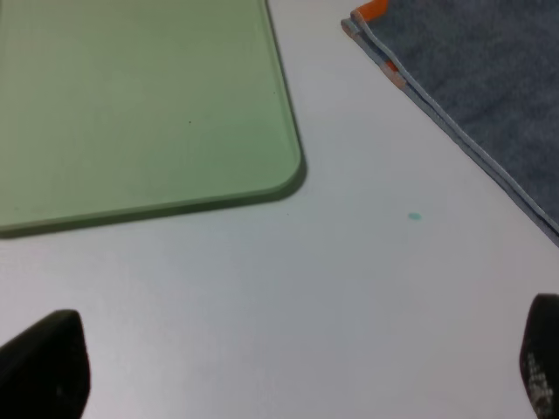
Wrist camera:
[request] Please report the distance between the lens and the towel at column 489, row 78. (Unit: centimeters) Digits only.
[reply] 46.4
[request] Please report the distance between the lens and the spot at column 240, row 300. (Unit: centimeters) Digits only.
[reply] 37.7
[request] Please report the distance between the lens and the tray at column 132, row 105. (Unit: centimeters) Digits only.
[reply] 46.9
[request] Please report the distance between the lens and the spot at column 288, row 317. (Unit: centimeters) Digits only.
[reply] 37.1
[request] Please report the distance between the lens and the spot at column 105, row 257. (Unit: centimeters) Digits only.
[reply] 39.5
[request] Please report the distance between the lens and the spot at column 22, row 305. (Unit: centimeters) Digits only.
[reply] 37.5
